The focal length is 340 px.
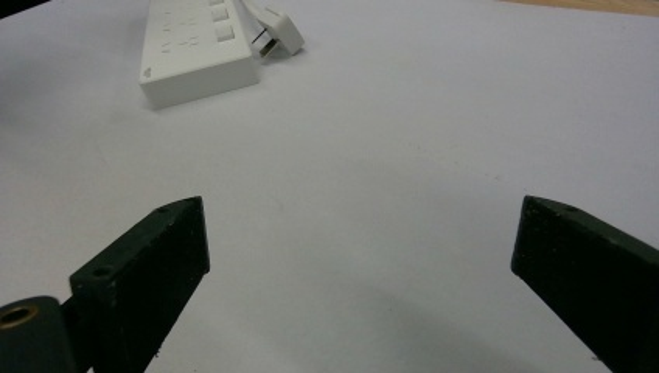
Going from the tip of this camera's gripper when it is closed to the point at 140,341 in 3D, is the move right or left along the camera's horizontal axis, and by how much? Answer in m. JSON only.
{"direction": "left", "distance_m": 0.045}

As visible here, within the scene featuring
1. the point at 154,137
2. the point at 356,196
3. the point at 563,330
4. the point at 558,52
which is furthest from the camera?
the point at 558,52

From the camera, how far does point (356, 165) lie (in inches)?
7.87

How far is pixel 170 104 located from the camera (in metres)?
0.262

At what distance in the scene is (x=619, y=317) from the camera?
66 millimetres

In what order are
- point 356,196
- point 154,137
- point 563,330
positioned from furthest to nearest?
point 154,137, point 356,196, point 563,330

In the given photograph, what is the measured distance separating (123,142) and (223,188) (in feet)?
0.325

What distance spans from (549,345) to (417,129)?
0.134 metres

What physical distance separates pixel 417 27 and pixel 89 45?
0.343 metres

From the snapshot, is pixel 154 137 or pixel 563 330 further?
pixel 154 137

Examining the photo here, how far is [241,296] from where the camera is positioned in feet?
0.499

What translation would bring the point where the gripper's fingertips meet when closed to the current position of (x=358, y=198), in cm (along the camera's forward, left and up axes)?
(7.1, -0.7, 0.0)

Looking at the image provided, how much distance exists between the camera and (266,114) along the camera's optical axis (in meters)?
0.243

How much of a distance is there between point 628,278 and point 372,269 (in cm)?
10.0

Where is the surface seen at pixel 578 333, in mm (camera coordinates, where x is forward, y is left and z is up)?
(75, -56, -33)

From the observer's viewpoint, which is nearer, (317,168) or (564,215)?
(564,215)

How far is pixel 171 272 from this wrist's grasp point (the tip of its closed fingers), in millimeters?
59

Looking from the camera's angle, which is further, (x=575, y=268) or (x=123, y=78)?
(x=123, y=78)

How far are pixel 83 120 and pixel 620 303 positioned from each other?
328 mm

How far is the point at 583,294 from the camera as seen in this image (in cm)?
7.4

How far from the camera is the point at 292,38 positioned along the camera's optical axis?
283 millimetres

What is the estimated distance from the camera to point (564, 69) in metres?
0.243

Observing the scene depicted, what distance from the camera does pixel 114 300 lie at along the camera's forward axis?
5.7cm

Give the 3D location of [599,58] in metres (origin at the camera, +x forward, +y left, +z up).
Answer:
(0.249, -0.200, 0.095)

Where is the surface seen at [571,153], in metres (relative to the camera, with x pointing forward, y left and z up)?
(0.189, -0.137, 0.019)

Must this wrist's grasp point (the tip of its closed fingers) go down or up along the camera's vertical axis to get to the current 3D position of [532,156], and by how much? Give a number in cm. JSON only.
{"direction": "up", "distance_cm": 2.4}

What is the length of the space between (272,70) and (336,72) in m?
0.055
